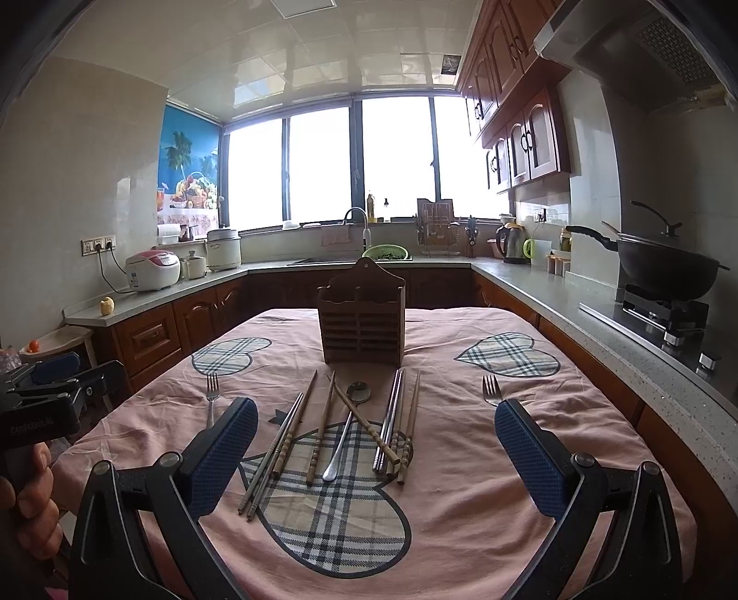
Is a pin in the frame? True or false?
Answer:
False
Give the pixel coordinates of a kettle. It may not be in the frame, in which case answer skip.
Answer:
[511, 237]
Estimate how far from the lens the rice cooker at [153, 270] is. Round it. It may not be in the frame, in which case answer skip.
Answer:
107 centimetres
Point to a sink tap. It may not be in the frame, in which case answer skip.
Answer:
[365, 231]
